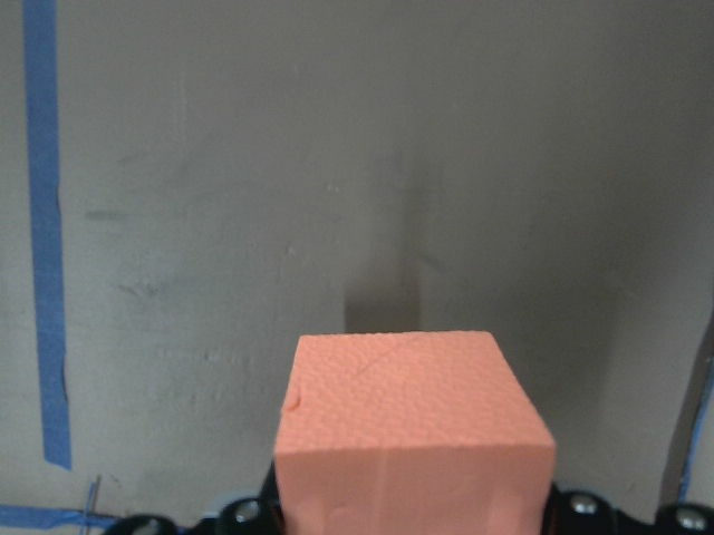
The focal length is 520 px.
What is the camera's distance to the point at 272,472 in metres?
0.122

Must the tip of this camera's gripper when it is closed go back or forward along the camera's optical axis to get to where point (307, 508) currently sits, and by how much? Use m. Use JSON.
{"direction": "back", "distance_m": 0.052}

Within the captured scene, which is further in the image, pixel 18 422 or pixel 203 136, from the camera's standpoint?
pixel 18 422

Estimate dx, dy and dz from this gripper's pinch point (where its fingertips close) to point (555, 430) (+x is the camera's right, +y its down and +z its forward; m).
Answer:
(0.062, 0.003, 0.036)

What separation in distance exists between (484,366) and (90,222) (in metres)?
0.135

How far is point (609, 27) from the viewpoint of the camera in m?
0.162

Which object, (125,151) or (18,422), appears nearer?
(125,151)

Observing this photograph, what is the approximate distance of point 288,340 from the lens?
18.5cm

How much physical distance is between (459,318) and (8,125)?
16.3cm

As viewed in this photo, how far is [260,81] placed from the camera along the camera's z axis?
164 mm

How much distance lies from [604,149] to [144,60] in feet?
0.495

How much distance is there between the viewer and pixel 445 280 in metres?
0.181

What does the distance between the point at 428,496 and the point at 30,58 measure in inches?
6.76

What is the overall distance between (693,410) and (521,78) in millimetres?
140

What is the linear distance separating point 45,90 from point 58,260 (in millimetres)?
55

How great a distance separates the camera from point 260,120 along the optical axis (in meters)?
0.167

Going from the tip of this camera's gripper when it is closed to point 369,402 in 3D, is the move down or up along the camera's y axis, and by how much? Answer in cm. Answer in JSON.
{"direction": "up", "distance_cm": 2.6}

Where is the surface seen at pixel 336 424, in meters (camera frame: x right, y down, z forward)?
(-0.005, 0.034, 0.114)

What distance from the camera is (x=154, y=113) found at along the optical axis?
0.166 meters

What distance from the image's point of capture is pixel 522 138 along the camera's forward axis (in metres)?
0.170

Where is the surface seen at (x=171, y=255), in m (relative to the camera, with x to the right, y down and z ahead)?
(-0.064, -0.005, 0.177)

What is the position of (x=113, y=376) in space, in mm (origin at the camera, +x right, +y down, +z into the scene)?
(-89, 39, 187)

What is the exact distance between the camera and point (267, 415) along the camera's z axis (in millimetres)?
192

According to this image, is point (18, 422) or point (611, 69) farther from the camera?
point (18, 422)

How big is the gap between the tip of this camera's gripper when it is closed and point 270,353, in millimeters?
58
